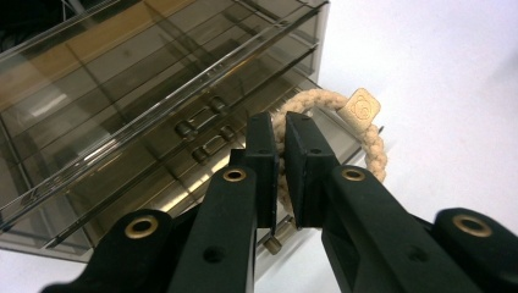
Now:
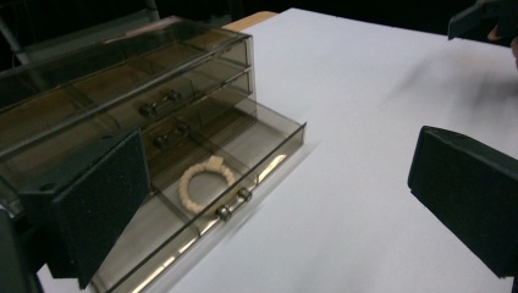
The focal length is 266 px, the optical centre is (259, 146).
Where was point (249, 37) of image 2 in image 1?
[325, 4]
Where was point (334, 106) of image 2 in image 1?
[416, 88]
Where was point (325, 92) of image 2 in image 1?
[406, 61]
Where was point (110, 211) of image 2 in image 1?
on the gripper
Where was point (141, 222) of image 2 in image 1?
hidden
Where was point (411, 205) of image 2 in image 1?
hidden
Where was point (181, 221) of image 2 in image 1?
hidden
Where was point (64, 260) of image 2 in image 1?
on the gripper
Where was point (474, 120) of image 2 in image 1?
out of view
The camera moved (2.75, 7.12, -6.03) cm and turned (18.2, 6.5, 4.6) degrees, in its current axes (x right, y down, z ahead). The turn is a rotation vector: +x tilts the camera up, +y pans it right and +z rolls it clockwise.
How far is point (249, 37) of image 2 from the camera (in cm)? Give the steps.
Same point in image 1: (325, 4)
Lens distortion: small
Corrected for the turn = (325, 4) rotated by (-18.2, -6.5, -4.6) degrees = (281, 98)
Shift in y = 98 - 37 = 61 px
Pixels from centre = 98 - 146 = -48 px
Depth = (focal length * move down - pixels from centre * move ahead) / shift = (266 * 7.12 - (-48) * (-6.03)) / 61 = (1893.92 - 289.44) / 61 = 1604.48 / 61 = 26.3 cm
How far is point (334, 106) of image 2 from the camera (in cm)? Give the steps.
Same point in image 1: (416, 88)
Lens distortion: small
Corrected for the turn = (416, 88) rotated by (-18.2, -6.5, -4.6) degrees = (373, 164)
Shift in y = 164 - 106 = 58 px
Pixels from centre = 164 - 146 = 18 px
Depth = (focal length * move down - pixels from centre * move ahead) / shift = (266 * 7.12 - 18 * (-6.03)) / 58 = (1893.92 - (-108.54)) / 58 = 2002.46 / 58 = 34.5 cm
